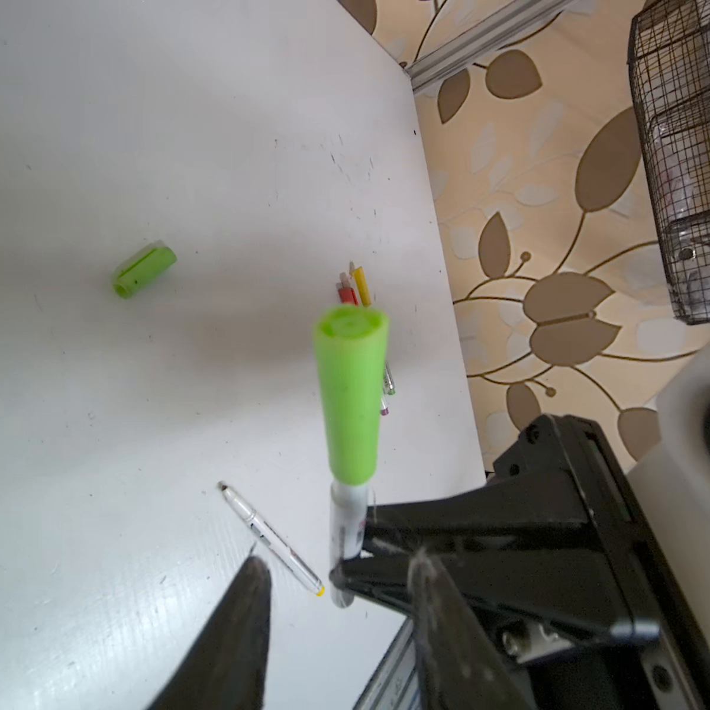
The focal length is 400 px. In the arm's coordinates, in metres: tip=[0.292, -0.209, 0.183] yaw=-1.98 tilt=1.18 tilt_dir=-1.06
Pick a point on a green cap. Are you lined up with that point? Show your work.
Green cap: at (149, 262)
Where the gripper would land if lowered vertically: (51, 547)
Gap right in the image ≈ 0.013 m
Gap up in the image ≈ 0.144 m
Image right, in the arm's axes = (cos(yaw), sin(yaw)) = (cos(-1.98), sin(-1.98)) = (-0.398, -0.917)
Image up, in the arm's axes = (-sin(yaw), cos(yaw)) = (0.917, -0.398)
Move = gap right · image right + gap up · image up = 0.013 · (-0.398, -0.917) + 0.144 · (0.917, -0.398) = (0.127, -0.069) m
Goal = tip + move = (0.292, -0.209) + (0.127, -0.069) = (0.419, -0.278) m
Distance to move = √(0.127² + (-0.069)²) = 0.145 m
Lined up (within 0.02 m)? 0.145 ≥ 0.02, so no
